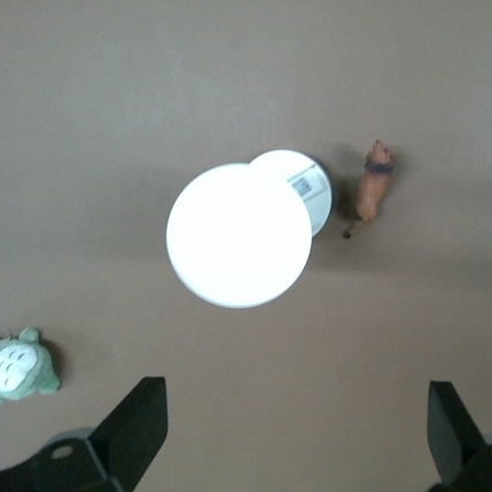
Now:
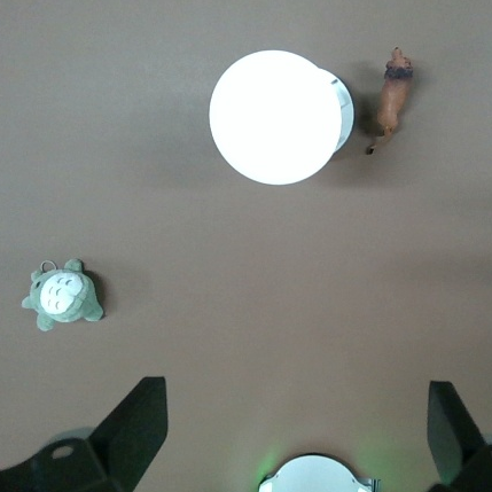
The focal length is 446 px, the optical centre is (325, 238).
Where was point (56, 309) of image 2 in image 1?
[5, 386]
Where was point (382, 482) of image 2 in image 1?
out of view
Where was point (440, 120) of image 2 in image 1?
[422, 208]
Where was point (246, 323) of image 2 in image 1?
[211, 402]
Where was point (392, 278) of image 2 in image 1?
[366, 363]
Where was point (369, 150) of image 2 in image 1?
[347, 235]
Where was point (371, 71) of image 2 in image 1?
[351, 155]
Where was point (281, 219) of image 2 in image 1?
hidden
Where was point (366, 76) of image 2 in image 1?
[346, 159]
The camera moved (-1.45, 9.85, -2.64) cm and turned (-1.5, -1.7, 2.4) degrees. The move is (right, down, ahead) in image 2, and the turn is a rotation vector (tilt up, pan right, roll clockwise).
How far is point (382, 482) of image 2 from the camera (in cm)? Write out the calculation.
In image 1: out of view, so can't triangulate
Depth by eye ≈ 73.5 cm
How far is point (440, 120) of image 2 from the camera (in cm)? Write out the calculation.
In image 1: (422, 208)
Lens distortion: small
Without the rotation = (422, 208) rotated by (1.5, 1.7, -2.4) degrees = (435, 192)
Parallax in y = 192 − 120 = 72 px
Pixels from centre = 192 − 238 = -46 px
Depth = (focal length × move down − pixels from centre × move ahead) ÷ parallax = (446 × 9.85 − (-46) × (-2.64)) ÷ 72 = (4393.1 − 121.44) ÷ 72 = 4271.66 ÷ 72 = 59.3 cm
